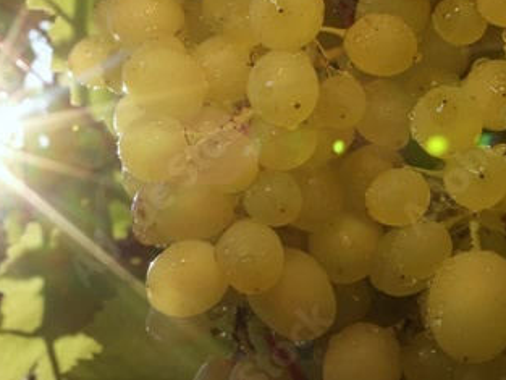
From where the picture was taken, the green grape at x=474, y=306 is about 26.4 centimetres away.
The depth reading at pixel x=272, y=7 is 28.1 centimetres.
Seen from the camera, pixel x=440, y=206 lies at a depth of 28.2 centimetres.
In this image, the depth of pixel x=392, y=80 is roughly 29.3 centimetres.
